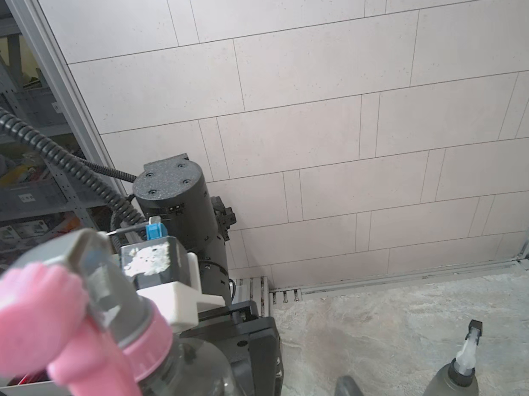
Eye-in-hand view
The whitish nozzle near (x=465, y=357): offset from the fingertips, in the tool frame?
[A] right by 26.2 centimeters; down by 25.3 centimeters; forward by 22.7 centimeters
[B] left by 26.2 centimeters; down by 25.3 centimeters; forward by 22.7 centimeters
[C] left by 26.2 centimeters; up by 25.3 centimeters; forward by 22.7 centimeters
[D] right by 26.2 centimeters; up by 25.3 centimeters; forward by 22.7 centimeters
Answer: A
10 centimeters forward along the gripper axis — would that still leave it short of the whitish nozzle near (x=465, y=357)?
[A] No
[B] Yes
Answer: B
